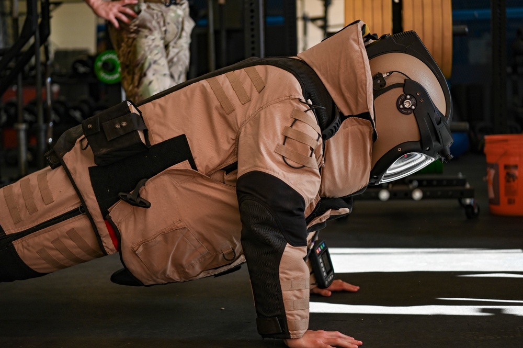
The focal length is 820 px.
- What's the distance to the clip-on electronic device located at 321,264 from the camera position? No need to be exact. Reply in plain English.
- 2.4 m or so.
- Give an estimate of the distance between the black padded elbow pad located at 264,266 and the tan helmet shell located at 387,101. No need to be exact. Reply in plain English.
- Somewhere around 0.5 m.
